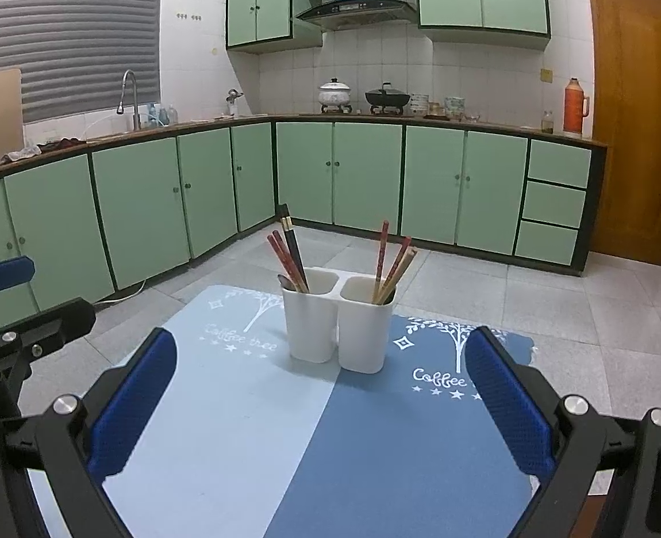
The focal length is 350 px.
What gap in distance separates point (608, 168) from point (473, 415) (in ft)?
7.795

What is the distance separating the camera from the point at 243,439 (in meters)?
0.380

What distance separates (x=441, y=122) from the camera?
70.26 inches

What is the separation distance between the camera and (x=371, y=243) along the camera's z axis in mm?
2238

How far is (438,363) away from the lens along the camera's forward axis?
1.646 feet

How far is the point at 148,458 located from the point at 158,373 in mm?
341

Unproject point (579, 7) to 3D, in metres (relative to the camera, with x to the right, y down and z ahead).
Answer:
(1.706, -1.671, 1.397)

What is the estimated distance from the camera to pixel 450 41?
193.0cm

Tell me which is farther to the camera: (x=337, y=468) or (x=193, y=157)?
(x=193, y=157)

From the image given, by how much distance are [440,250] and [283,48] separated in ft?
6.516

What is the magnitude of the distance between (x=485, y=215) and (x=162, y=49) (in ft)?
7.722

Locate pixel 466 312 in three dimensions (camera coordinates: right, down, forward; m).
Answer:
(0.618, 0.208, 1.520)

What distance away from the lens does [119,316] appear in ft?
4.711

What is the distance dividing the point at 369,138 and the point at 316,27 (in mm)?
1114

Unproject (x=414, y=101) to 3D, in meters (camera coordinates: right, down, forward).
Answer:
(0.522, -1.013, 1.945)

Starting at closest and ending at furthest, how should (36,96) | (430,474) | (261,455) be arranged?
(430,474), (261,455), (36,96)

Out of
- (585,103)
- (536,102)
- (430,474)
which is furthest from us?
(536,102)

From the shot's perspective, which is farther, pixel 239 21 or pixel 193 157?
pixel 239 21

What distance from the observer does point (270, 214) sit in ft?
8.306

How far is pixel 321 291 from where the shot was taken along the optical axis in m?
0.509

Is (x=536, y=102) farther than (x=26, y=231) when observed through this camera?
Yes

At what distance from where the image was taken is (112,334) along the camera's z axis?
4.299ft

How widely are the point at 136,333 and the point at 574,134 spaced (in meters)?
2.462
